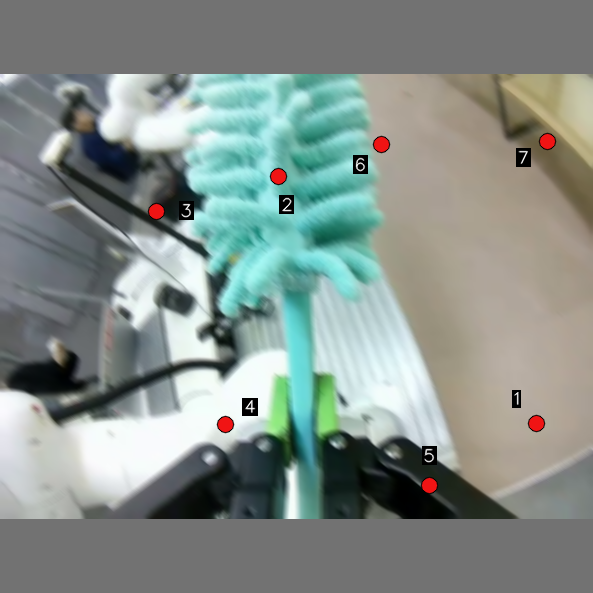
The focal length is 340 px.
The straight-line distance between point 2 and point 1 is 531 mm.
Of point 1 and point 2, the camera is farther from point 1.
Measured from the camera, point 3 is 2277 mm away.
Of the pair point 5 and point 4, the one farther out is point 4.
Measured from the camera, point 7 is 518 mm away.
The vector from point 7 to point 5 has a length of 777 mm.
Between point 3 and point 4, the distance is 2294 mm.
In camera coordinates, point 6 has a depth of 766 mm.
